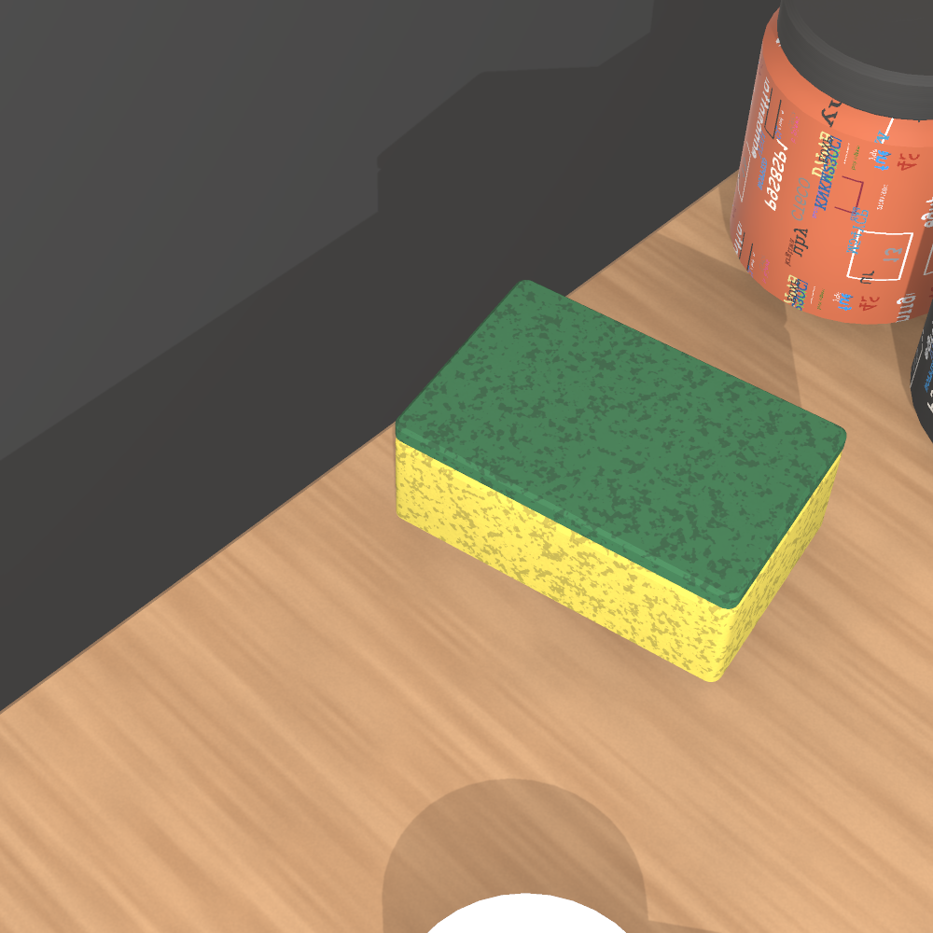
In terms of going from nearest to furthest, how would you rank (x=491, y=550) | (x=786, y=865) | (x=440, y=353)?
(x=786, y=865) < (x=491, y=550) < (x=440, y=353)

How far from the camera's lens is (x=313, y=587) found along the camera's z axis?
0.492 m

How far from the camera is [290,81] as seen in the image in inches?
24.05

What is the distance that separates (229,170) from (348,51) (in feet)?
0.189

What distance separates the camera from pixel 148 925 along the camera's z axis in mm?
431

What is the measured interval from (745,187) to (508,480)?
138 millimetres

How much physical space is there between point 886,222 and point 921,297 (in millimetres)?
37

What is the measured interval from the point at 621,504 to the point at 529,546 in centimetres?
3.0

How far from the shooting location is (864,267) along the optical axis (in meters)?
0.530

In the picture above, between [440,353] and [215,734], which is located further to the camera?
[440,353]

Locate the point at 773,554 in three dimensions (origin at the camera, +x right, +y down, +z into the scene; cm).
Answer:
(7.6, 2.2, 46.2)

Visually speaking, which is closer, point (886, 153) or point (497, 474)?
point (497, 474)

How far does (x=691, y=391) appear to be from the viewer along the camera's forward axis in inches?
19.09

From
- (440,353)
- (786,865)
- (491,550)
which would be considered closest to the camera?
(786,865)

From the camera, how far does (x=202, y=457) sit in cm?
70.3

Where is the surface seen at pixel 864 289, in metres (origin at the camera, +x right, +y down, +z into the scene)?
(0.115, -0.051, 0.537)

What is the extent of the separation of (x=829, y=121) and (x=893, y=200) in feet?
0.097

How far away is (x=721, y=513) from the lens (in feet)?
1.509

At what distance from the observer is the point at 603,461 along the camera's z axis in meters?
0.470

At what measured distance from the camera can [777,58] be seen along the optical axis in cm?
51.2

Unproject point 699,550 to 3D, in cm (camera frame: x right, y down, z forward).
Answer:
(5.7, 2.0, 45.3)

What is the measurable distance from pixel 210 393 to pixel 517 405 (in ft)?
0.747

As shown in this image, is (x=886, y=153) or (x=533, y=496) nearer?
(x=533, y=496)
